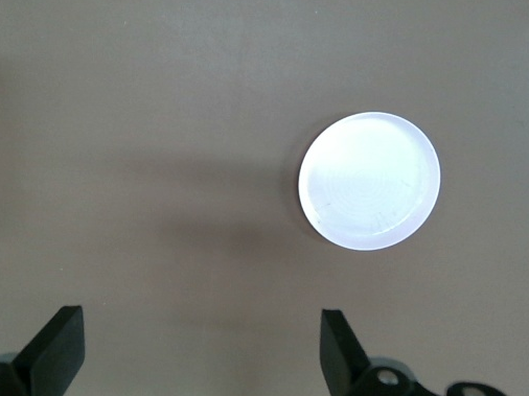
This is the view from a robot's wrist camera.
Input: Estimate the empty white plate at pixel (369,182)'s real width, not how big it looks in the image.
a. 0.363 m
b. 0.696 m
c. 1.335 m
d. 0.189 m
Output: d. 0.189 m
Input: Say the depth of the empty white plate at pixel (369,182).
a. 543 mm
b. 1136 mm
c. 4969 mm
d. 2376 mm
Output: a. 543 mm
